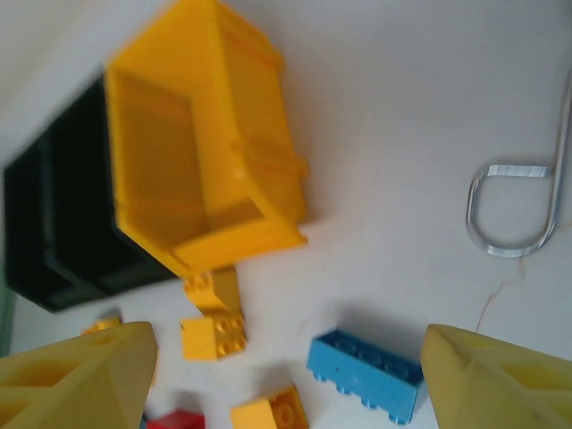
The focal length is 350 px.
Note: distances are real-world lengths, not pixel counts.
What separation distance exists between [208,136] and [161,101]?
49 millimetres

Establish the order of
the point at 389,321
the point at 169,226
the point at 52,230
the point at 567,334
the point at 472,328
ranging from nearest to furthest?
the point at 567,334 → the point at 472,328 → the point at 389,321 → the point at 169,226 → the point at 52,230

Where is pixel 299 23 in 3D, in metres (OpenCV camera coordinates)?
(0.012, -0.147, 0.269)

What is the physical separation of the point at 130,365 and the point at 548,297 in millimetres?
186

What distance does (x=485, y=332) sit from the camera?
0.183m

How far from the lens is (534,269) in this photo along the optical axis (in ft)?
0.568

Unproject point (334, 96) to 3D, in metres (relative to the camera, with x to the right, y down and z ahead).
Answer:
(0.035, -0.083, 0.247)

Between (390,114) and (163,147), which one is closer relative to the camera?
(390,114)

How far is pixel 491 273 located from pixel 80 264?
0.335m

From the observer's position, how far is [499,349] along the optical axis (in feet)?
0.248

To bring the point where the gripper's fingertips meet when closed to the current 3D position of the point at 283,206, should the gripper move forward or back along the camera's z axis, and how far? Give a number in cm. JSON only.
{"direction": "forward", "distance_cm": 12.3}

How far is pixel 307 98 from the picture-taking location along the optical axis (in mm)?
260

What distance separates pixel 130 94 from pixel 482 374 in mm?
297

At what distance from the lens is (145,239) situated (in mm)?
257

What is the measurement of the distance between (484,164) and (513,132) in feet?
0.068

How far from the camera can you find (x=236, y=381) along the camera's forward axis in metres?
0.282

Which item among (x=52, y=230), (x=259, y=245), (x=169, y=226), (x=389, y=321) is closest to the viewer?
(x=389, y=321)

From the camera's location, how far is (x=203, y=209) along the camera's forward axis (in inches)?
12.09

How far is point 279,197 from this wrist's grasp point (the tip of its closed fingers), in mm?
129

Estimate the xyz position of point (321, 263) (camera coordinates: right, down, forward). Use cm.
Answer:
(2.6, 3.4, 24.4)

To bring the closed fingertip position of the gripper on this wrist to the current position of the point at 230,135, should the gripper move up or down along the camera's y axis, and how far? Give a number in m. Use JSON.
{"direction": "up", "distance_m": 0.078}

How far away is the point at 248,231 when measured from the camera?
0.755 feet

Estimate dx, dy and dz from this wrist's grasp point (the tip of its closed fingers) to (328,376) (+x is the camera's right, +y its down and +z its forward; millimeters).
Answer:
(24, 60, 108)

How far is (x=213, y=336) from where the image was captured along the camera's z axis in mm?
257

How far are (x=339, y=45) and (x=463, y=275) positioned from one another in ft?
0.570

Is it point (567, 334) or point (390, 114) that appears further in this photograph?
point (390, 114)
